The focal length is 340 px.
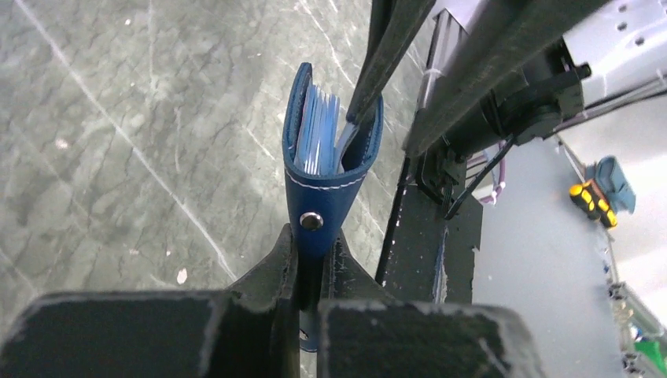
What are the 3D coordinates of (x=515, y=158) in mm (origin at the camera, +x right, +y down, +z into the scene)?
(290, -51, 534)

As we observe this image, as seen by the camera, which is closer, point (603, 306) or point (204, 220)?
point (204, 220)

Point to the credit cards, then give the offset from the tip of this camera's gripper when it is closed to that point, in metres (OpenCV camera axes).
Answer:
(318, 134), offset (0.002, -0.035, -0.042)

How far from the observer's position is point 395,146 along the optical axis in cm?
35.7

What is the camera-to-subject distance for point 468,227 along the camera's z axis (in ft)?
1.25

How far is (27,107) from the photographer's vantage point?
0.17 metres

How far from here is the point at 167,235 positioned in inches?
7.69

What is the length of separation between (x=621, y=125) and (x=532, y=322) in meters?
0.70

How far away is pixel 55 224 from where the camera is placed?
0.544ft

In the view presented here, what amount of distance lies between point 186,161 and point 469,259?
11.64 inches

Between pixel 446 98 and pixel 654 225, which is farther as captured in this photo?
pixel 654 225

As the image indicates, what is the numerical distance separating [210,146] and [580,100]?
319mm

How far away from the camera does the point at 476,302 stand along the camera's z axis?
34.4 centimetres

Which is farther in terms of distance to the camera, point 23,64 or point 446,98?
point 23,64

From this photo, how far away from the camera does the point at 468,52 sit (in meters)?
0.11

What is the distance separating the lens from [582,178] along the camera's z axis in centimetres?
69.6

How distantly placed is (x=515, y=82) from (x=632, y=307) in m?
0.55

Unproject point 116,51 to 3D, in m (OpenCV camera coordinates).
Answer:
(-0.137, -0.088, 0.213)
